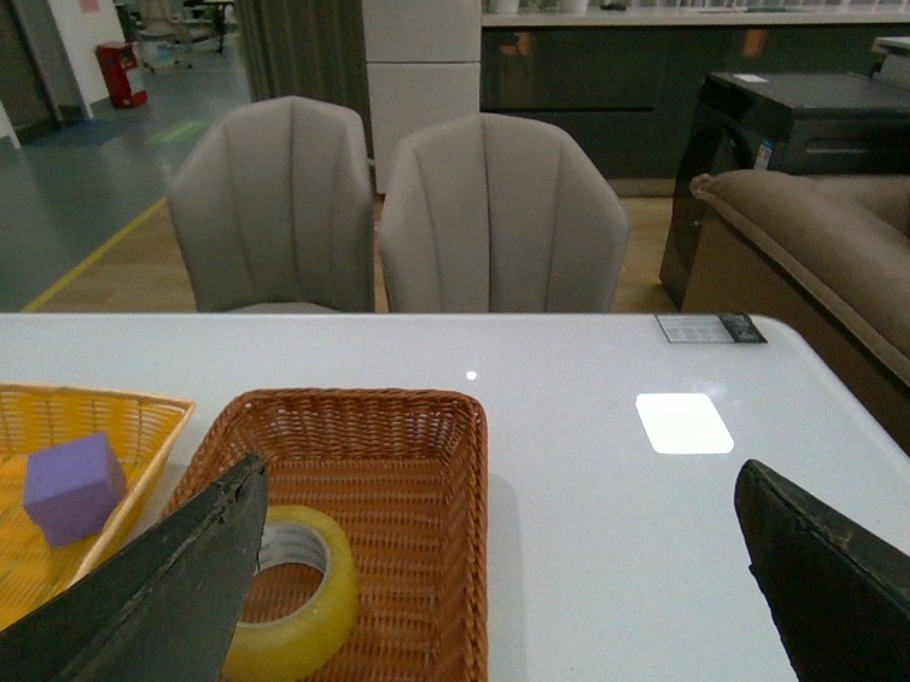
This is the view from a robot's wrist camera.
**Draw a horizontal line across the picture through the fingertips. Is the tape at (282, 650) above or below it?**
below

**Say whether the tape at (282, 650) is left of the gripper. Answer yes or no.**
yes

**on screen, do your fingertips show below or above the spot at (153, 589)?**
above

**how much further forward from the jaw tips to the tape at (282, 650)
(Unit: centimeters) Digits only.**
13.5

